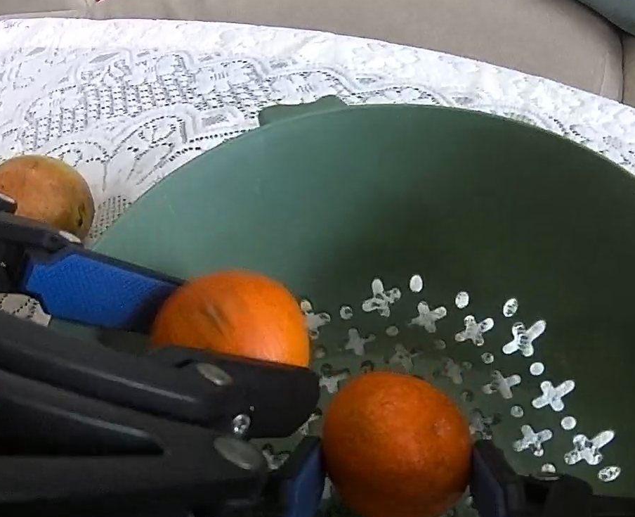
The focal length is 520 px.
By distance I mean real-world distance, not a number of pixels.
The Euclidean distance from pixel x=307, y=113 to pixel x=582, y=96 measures 11.7 inches.
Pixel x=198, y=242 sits 7.1 inches from the camera.
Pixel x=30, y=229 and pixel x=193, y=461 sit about 3.5 inches from each other.
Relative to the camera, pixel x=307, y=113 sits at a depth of 7.4 inches.
